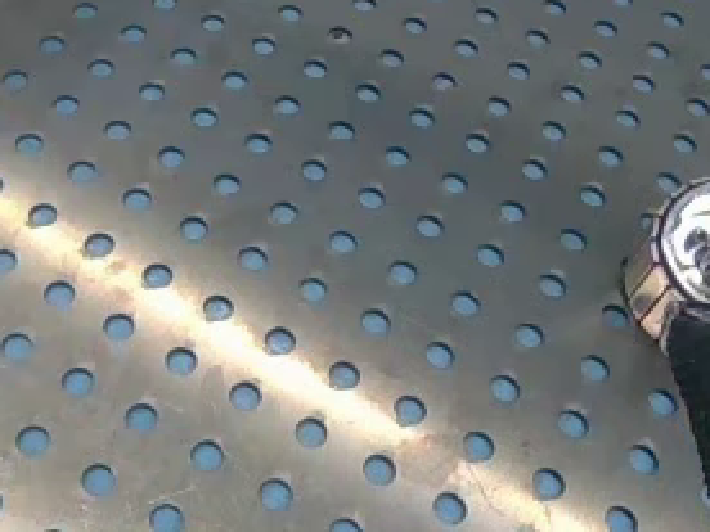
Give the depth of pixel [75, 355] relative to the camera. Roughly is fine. ~22 cm
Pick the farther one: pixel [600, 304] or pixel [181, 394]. Pixel [600, 304]
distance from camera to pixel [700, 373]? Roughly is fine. ~10 cm
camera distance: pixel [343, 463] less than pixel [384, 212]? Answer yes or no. Yes
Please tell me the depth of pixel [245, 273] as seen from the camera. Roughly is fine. ~25 cm
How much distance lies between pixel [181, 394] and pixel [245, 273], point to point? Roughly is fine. ~4 cm
